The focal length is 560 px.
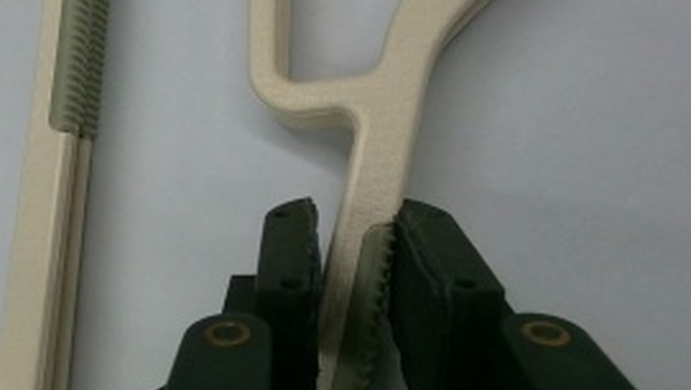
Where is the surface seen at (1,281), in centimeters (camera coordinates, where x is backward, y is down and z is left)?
(-13.3, 2.2, 8.7)

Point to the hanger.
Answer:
(393,123)

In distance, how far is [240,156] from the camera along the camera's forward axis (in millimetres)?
127

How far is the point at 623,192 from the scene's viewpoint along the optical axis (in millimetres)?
110

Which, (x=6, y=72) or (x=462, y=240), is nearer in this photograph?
(x=462, y=240)

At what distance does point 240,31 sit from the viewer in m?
0.133

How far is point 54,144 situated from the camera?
0.130 meters

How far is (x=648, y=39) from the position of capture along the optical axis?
115 mm

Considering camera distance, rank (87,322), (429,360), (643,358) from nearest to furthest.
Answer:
(429,360) → (643,358) → (87,322)

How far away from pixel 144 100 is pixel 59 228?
3.7cm

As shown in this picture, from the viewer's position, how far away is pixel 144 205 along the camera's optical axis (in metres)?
0.129

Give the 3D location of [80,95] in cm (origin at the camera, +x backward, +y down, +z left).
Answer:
(-13.4, -2.5, 6.6)

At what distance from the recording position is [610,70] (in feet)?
0.377

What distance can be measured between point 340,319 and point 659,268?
0.061 m

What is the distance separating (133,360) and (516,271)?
0.085 metres

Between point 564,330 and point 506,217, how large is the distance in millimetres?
44

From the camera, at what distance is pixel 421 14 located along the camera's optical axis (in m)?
0.118
